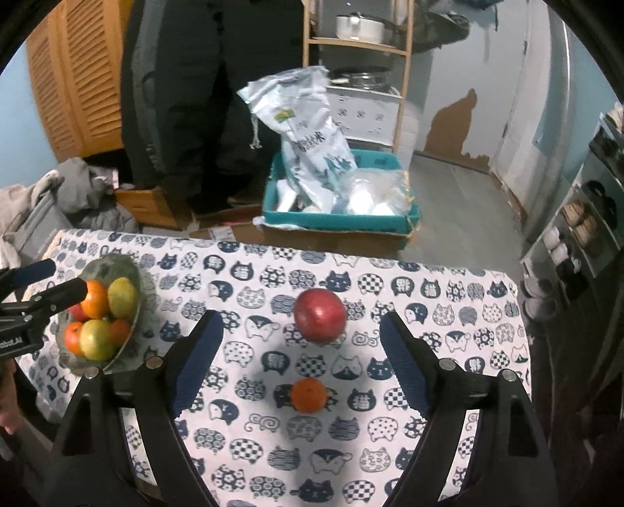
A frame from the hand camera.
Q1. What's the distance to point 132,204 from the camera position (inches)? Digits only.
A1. 33.4

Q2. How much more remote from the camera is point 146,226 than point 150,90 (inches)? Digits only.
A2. 22.0

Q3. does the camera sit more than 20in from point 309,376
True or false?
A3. false

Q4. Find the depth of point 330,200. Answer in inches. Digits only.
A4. 21.6

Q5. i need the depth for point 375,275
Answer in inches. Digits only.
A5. 14.4

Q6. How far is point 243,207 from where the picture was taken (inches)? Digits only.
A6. 32.8

